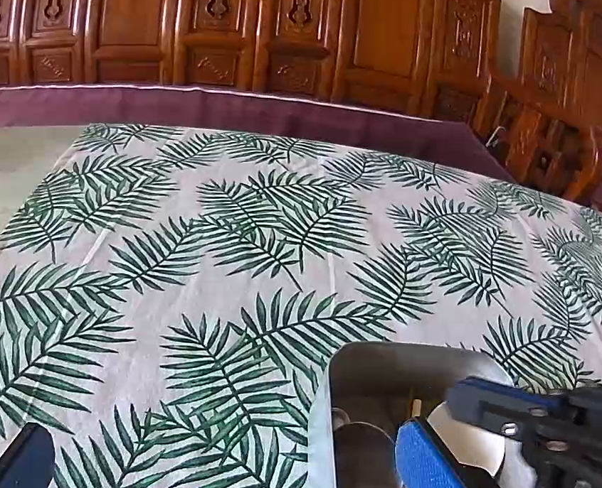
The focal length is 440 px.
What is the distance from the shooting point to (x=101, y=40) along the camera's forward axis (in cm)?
106.5

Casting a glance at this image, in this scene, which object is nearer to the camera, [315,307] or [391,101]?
[315,307]

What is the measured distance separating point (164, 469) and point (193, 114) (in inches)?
33.70

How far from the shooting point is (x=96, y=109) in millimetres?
903

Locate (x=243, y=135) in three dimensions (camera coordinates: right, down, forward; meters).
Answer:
(-0.074, -0.149, 0.581)

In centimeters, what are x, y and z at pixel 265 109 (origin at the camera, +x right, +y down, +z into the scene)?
(-7.7, -32.2, 101.2)

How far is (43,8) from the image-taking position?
100.0cm

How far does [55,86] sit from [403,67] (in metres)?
0.974

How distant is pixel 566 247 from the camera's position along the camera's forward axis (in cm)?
52.8

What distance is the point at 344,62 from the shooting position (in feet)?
3.772

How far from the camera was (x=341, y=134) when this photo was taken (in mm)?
971

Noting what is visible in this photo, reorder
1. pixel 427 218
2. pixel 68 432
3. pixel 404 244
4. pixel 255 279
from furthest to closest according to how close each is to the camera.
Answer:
pixel 427 218, pixel 404 244, pixel 255 279, pixel 68 432

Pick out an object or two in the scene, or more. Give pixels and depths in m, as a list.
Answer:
- metal spoon [361, 459]: 0.233 m
- palm-leaf cloth [227, 261]: 0.361 m

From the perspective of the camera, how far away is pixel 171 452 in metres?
0.215

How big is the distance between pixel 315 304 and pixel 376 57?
101.9cm

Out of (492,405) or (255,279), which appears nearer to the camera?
(492,405)

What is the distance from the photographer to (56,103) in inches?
36.56
